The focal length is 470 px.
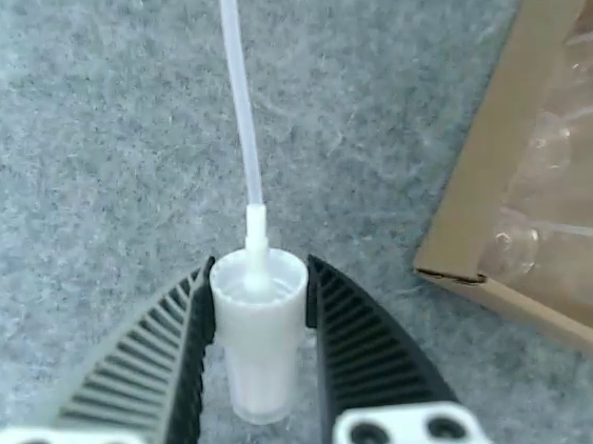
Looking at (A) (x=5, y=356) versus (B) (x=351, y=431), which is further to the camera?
(A) (x=5, y=356)

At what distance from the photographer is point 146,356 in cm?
9.3

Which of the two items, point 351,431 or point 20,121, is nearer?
point 351,431

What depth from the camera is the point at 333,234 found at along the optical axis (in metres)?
0.209

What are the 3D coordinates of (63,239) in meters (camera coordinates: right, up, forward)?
(-0.095, -0.007, 0.193)

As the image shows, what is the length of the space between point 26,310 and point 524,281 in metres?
0.214

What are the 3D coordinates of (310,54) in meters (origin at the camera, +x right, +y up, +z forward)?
(0.006, 0.074, 0.211)

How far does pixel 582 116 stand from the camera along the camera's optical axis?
0.225 metres

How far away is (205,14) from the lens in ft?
0.676

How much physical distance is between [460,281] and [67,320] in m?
0.156

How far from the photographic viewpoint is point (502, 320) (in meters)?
0.218

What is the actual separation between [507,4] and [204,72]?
14.4 centimetres

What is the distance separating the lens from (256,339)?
119 mm

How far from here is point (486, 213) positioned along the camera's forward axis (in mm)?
180

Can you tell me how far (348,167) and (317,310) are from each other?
11.2 centimetres

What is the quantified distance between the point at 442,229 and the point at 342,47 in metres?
0.092

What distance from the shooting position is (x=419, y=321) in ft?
0.699

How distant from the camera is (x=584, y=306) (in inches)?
8.90

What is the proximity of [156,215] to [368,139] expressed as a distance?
98 millimetres

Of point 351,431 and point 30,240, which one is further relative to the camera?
point 30,240

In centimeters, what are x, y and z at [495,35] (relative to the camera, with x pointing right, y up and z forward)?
(9.2, 8.6, 22.3)
